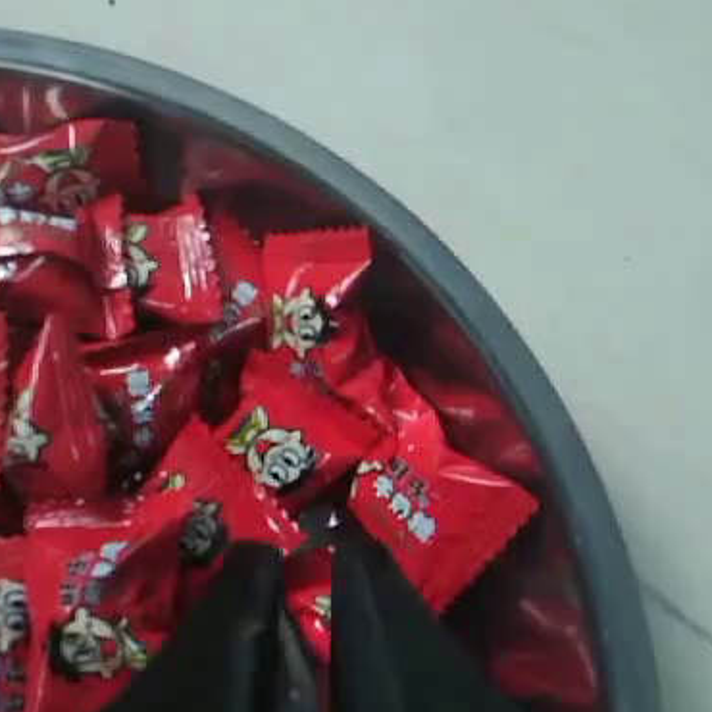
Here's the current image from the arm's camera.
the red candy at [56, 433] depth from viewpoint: 6 inches.
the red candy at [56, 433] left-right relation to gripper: Left.
